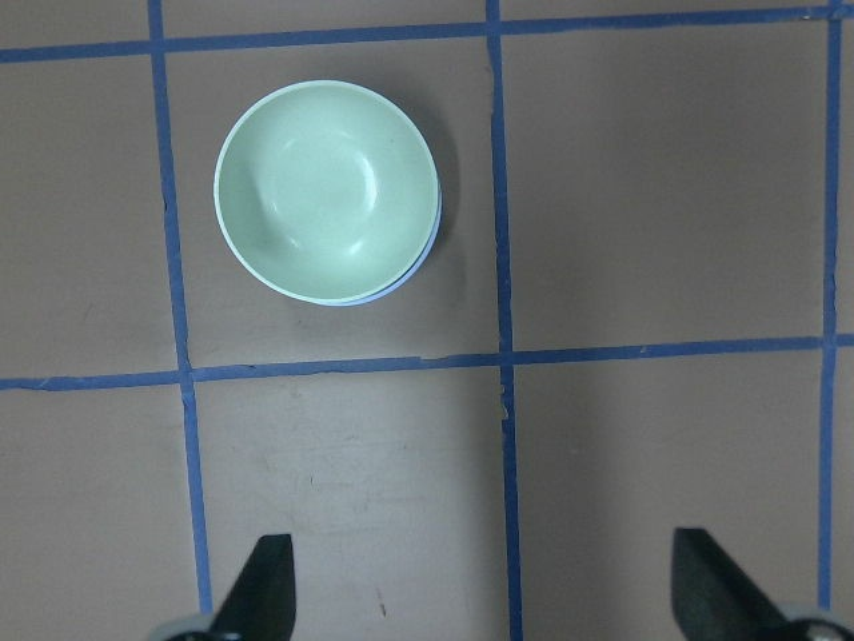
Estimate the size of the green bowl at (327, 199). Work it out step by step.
Real size ≈ 14.3 cm
Opposite edges: (216, 166), (438, 218)
Size in pixels = √((438 − 216)² + (218 − 166)²) = 228 px
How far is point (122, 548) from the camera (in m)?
0.48
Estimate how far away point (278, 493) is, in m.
0.47
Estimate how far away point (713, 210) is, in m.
0.45
